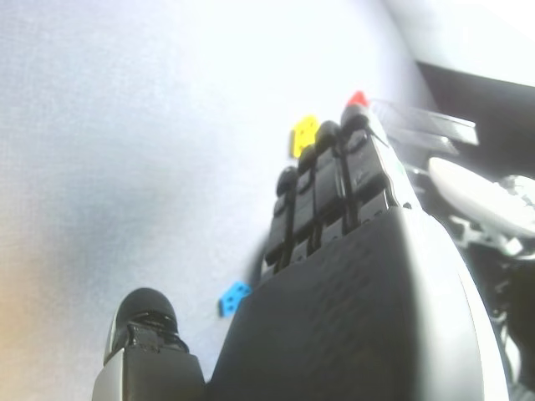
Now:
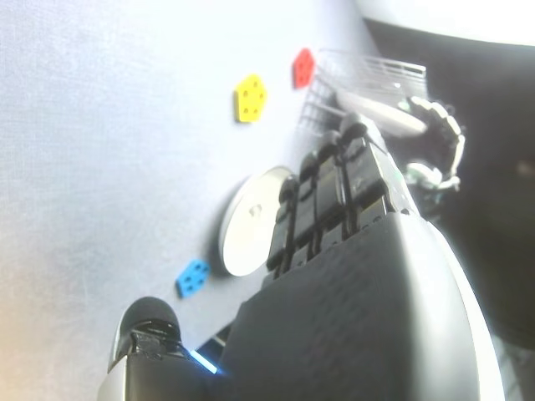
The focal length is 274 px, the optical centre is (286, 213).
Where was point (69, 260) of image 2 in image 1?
[137, 270]
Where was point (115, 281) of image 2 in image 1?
[170, 294]
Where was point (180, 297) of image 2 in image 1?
[221, 316]
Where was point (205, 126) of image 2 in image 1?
[263, 160]
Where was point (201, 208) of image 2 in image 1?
[250, 233]
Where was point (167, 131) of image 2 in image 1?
[232, 163]
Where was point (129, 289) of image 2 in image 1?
[179, 303]
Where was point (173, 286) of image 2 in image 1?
[216, 305]
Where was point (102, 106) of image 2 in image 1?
[184, 140]
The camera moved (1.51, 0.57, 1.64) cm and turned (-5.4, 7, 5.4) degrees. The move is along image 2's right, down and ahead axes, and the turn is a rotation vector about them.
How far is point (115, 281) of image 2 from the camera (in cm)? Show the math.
Match in image 1: (170, 294)
Lens distortion: small
With the camera's turn undone = (170, 294) rotated by (5.4, -7, -5.4) degrees = (139, 283)
Parallax in x = 139 − 115 = 24 px
Pixels from centre = 139 − 286 = -147 px
Depth = (focal length × move right − pixels from centre × move ahead) ÷ parallax = (274 × 1.51 − (-147) × 1.64) ÷ 24 = (413.74 − (-241.08)) ÷ 24 = 654.82 ÷ 24 = 27.3 cm
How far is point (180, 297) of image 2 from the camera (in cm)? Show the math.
Match in image 1: (221, 316)
Lens distortion: small
With the camera's turn undone = (221, 316) rotated by (5.4, -7, -5.4) degrees = (196, 298)
Parallax in x = 196 − 180 = 16 px
Pixels from centre = 196 − 286 = -90 px
Depth = (focal length × move right − pixels from centre × move ahead) ÷ parallax = (274 × 1.51 − (-90) × 1.64) ÷ 16 = (413.74 − (-147.6)) ÷ 16 = 561.34 ÷ 16 = 35.1 cm
